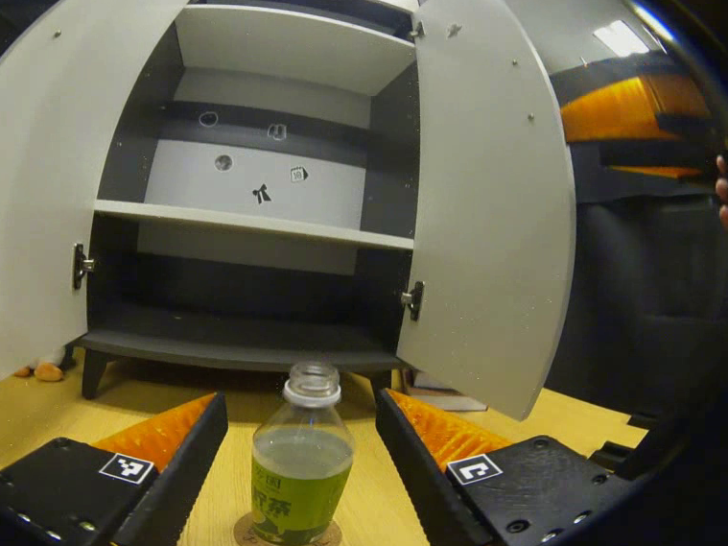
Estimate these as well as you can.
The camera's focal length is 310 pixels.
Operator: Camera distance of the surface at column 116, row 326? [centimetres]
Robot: That's 31.9 centimetres.
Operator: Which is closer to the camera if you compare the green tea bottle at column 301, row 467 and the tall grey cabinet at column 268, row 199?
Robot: the green tea bottle
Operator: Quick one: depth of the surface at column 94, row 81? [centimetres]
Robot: About 15.8 centimetres from the camera.
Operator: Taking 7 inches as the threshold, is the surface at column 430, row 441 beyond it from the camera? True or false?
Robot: False.
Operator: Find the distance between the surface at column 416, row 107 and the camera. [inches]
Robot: Approximately 18.0 inches.
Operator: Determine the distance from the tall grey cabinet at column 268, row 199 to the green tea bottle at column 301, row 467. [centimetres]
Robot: Estimated: 57.2 centimetres.
